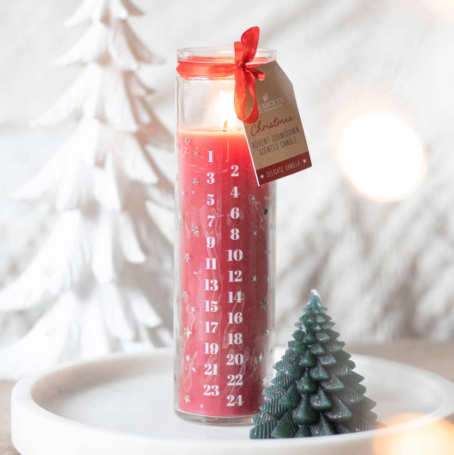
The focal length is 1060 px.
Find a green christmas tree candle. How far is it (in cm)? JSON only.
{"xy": [314, 385], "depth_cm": 55.1}
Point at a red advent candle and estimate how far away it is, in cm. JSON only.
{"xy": [221, 263], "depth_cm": 58.4}
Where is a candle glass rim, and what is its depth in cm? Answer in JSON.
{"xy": [221, 54], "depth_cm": 58.9}
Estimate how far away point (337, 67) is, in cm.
87.5
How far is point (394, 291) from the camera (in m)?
0.874
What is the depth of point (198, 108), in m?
0.600
